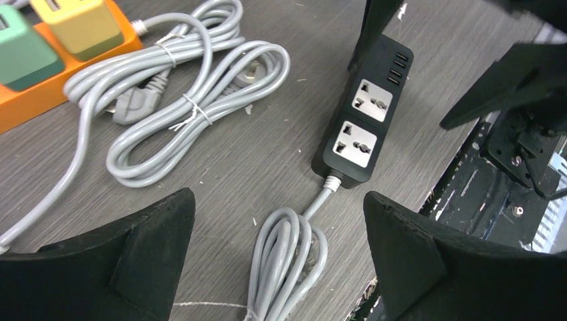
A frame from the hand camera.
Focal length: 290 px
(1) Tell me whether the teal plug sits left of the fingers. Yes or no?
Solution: yes
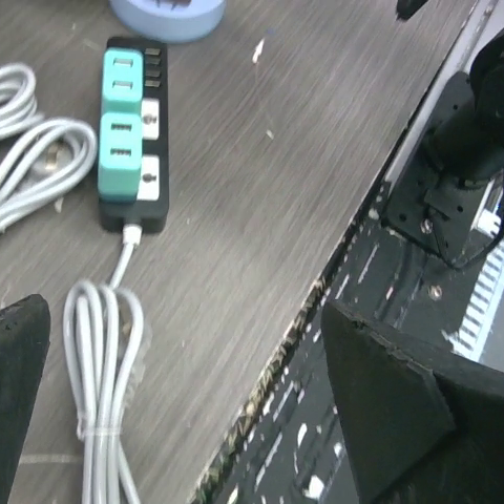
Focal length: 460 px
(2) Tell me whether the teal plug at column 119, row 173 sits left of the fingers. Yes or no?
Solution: yes
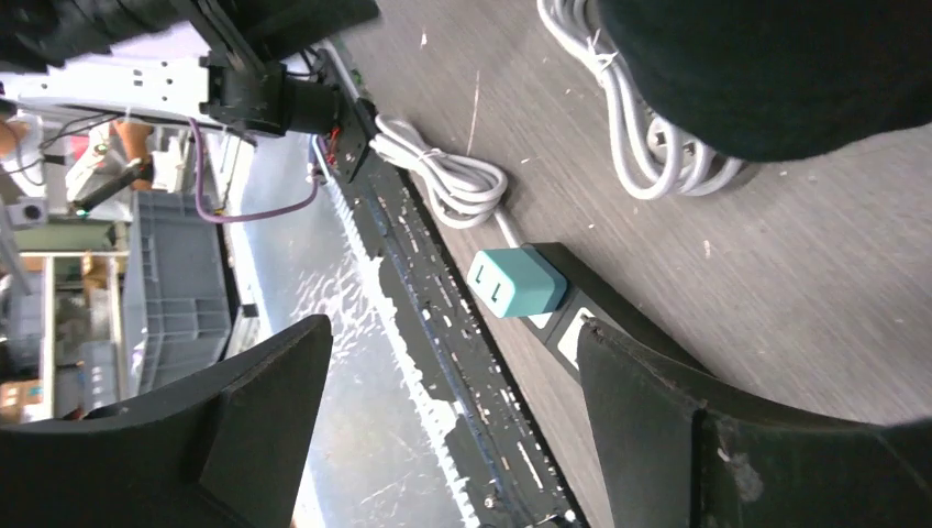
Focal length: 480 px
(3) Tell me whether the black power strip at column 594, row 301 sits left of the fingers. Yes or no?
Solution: no
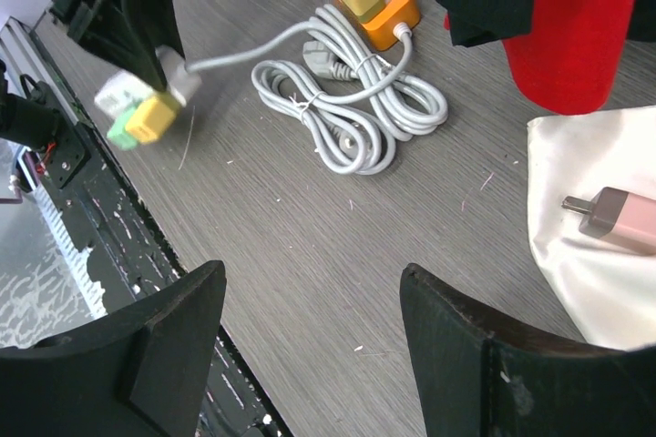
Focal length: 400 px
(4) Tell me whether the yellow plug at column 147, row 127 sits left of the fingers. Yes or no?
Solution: yes
